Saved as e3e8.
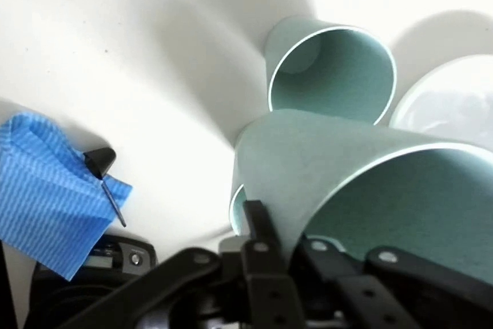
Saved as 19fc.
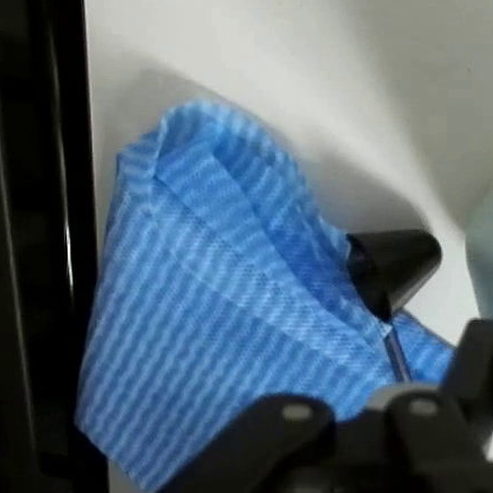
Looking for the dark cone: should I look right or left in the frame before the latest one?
left
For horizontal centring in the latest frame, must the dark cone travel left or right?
left
